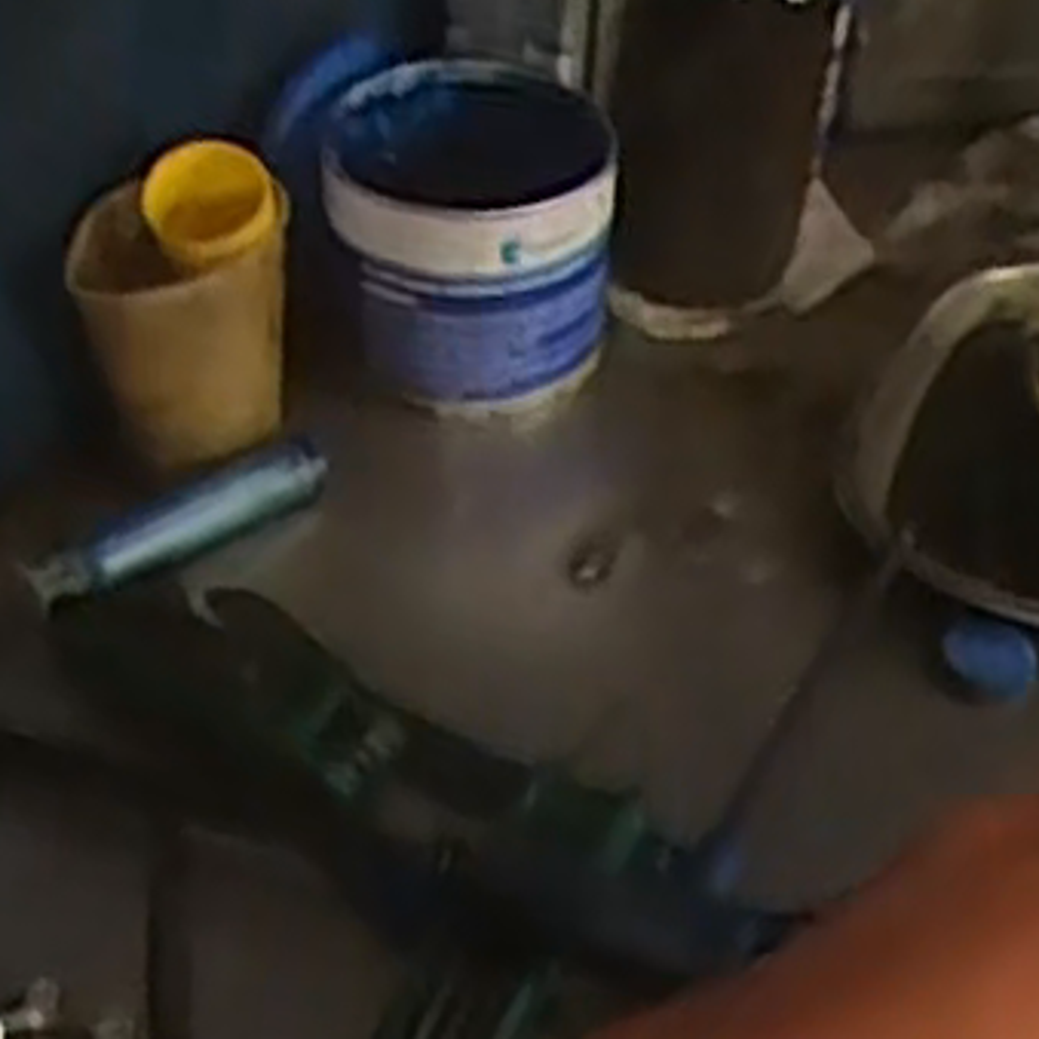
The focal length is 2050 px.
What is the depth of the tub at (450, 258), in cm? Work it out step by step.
Edge pixels: (467, 58), (467, 415)
Real size ≈ 12.9 cm
Size in the image = 415 − 58 = 357 px
Distance from the camera = focal length × real size / size in the image = 2050 × 12.9 / 357 = 74.1 cm
